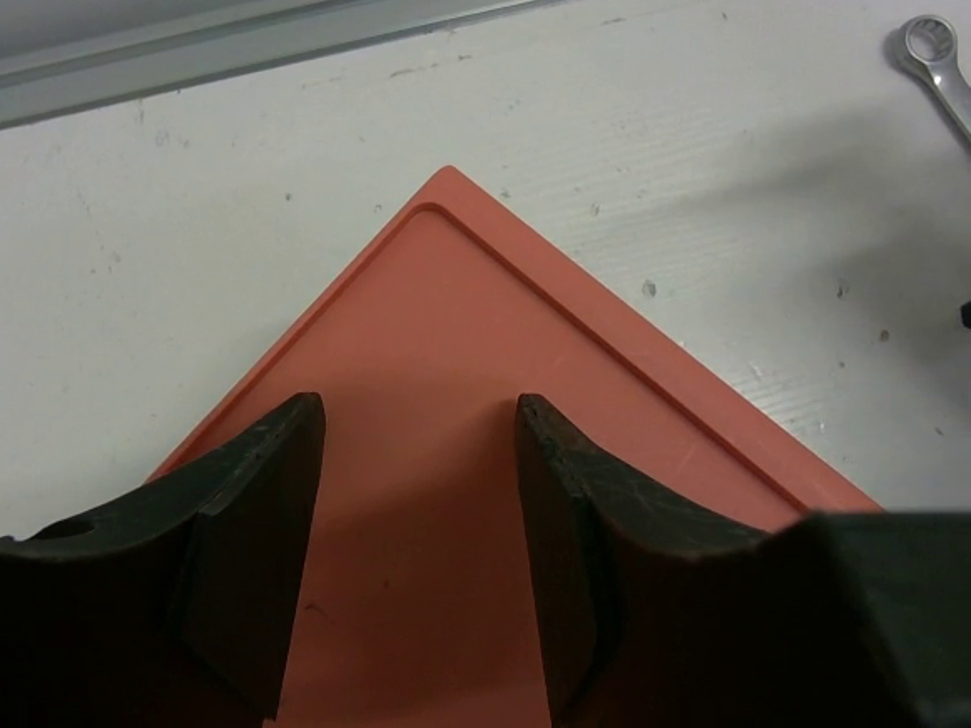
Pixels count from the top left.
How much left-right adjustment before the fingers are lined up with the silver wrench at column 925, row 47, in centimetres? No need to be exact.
right: 25 centimetres
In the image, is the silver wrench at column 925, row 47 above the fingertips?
yes
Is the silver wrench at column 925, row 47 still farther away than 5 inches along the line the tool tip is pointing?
yes
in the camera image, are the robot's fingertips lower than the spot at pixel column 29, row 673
no
